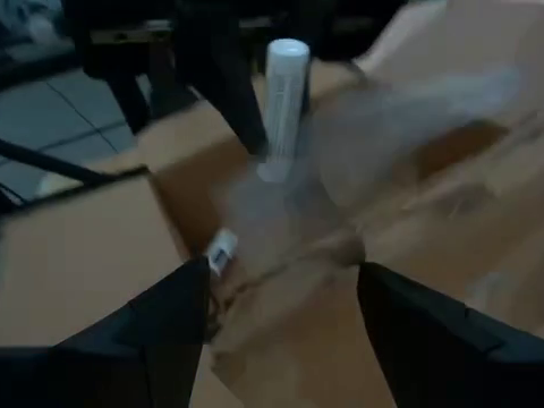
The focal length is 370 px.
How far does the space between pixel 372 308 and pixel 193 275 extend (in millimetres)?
46

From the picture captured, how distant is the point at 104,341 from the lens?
57 millimetres

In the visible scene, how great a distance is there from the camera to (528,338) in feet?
0.212

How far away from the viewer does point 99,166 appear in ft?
2.630

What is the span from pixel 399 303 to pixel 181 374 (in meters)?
0.049

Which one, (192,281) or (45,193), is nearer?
(192,281)

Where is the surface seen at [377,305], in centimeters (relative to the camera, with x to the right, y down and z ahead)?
(2.6, 2.5, 9.1)

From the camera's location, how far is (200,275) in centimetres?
8.9

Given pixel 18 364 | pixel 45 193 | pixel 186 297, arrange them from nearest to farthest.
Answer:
pixel 18 364 → pixel 186 297 → pixel 45 193

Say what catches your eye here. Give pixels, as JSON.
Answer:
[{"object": "tube", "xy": [283, 102]}]

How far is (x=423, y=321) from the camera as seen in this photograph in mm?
73

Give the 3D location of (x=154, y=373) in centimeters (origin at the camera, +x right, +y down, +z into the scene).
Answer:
(-2.0, 2.9, 6.1)

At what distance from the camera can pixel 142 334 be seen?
0.195 feet

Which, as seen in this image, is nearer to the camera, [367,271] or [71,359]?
[71,359]

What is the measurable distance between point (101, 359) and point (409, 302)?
60mm

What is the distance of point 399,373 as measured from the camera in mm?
82

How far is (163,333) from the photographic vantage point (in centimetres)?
6.5
